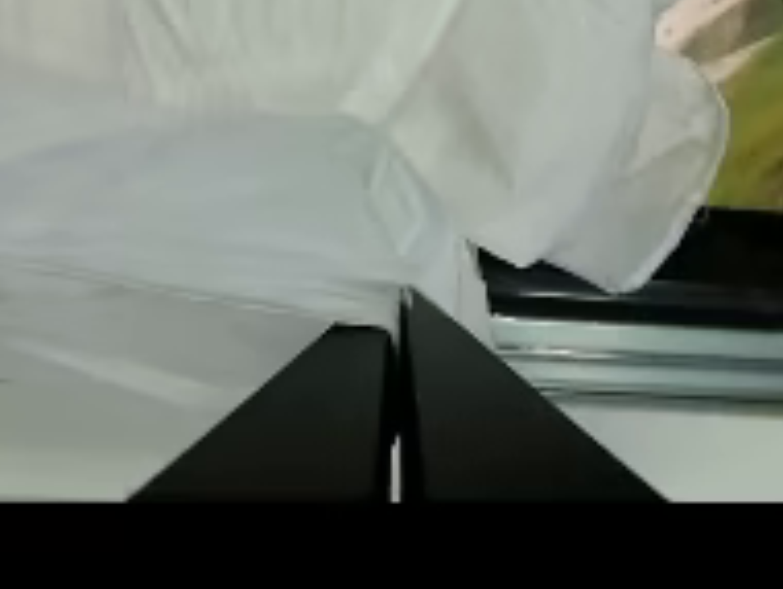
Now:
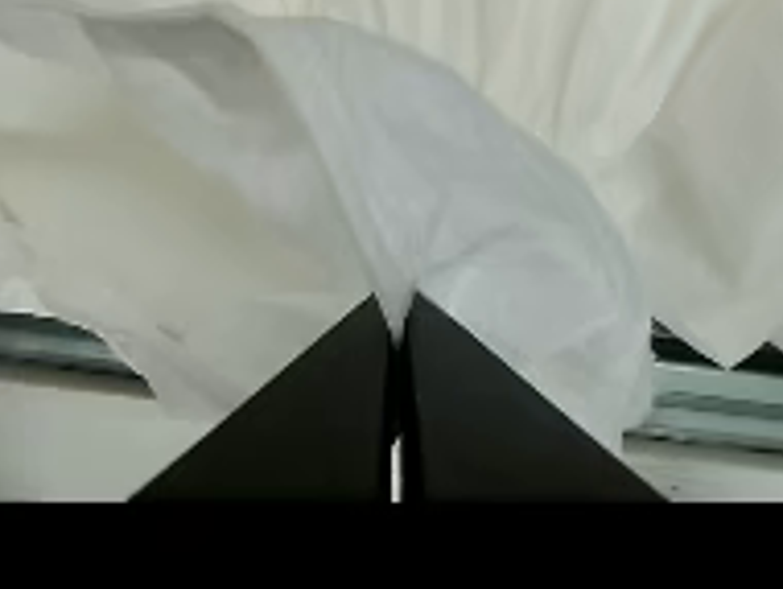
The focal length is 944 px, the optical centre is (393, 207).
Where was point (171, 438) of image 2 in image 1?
[42, 432]
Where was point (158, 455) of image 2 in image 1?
[31, 450]
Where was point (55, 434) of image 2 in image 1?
out of view
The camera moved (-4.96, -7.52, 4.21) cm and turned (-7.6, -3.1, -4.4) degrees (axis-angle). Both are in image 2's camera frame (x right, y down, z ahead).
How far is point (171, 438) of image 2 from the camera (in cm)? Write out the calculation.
In image 1: (42, 432)
Lens distortion: small
With the camera's turn undone = (42, 432) rotated by (7.6, 3.1, 4.4) degrees = (95, 276)
Parallax in y = 276 − 438 = -162 px
Pixels from centre = 276 − 207 = 69 px
Depth = (focal length × move down − pixels from centre × move ahead) ÷ parallax = (944 × (-7.52) − 69 × 4.21) ÷ (-162) = (-7098.88 − 290.49) ÷ (-162) = -7389.37 ÷ (-162) = 45.6 cm
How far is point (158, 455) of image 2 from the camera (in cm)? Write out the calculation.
In image 1: (31, 450)
Lens distortion: small
With the camera's turn undone = (31, 450) rotated by (7.6, 3.1, 4.4) degrees = (84, 292)
Parallax in y = 292 − 455 = -163 px
Pixels from centre = 292 − 207 = 85 px
Depth = (focal length × move down − pixels from centre × move ahead) ÷ parallax = (944 × (-7.52) − 85 × 4.21) ÷ (-163) = (-7098.88 − 357.85) ÷ (-163) = -7456.73 ÷ (-163) = 45.7 cm
